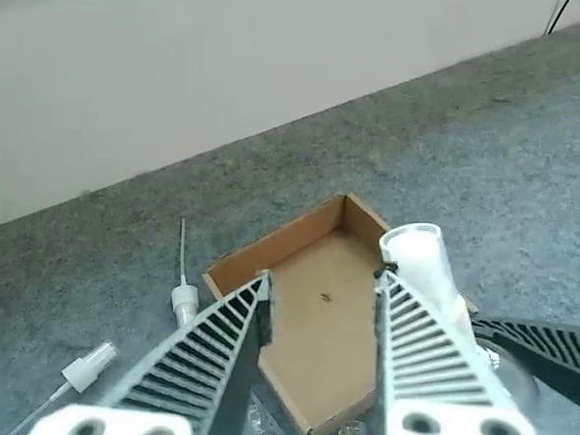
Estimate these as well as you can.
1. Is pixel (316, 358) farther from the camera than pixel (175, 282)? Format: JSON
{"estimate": false}
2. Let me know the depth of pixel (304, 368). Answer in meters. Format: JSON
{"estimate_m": 0.345}
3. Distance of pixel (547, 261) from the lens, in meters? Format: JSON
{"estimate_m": 0.392}
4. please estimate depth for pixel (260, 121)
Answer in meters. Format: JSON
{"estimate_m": 0.532}
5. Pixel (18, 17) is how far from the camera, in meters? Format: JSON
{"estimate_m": 0.359}
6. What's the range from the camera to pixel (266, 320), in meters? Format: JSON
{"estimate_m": 0.125}
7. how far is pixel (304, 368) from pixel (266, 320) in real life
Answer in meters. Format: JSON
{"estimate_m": 0.237}
